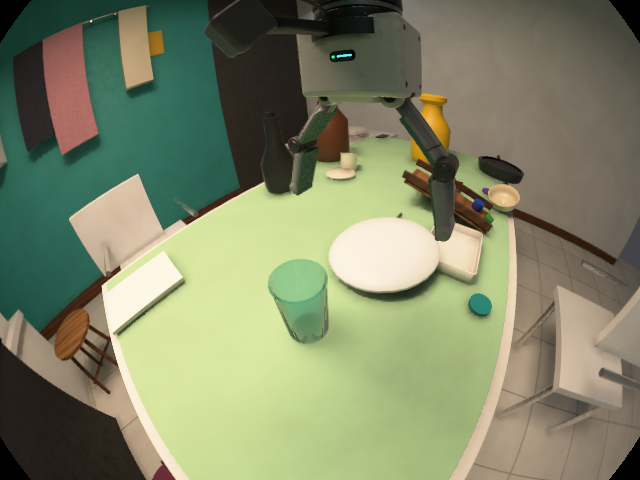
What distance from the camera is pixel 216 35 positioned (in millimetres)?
64

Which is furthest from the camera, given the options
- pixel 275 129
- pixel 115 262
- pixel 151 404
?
pixel 115 262

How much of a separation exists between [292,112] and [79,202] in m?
2.704

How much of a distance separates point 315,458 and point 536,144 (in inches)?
105.76

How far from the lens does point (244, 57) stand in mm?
1837

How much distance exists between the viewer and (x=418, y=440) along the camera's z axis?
0.689 feet

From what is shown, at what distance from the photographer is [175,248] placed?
619 mm

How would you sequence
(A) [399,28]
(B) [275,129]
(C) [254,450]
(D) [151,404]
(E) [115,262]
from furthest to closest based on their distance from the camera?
1. (E) [115,262]
2. (B) [275,129]
3. (D) [151,404]
4. (C) [254,450]
5. (A) [399,28]

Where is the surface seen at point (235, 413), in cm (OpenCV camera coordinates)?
(-13.2, 27.1, 26.4)

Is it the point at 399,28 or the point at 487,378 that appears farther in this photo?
the point at 487,378

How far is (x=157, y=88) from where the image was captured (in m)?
1.333

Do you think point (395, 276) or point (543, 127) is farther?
point (543, 127)

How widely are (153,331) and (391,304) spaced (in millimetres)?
518

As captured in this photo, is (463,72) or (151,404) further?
(463,72)

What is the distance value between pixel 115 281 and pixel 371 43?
0.839 meters

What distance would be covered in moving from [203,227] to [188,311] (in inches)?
13.92

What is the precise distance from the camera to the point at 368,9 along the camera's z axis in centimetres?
8.0

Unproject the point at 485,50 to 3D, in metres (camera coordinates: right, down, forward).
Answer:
(1.548, -1.773, 1.165)

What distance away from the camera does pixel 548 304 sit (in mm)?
994

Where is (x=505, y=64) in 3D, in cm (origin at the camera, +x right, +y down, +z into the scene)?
(171.6, -162.3, 112.1)

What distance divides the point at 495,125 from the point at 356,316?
238.4cm

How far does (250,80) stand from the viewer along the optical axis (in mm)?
2041

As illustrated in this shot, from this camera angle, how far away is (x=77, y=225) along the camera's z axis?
28.00 inches
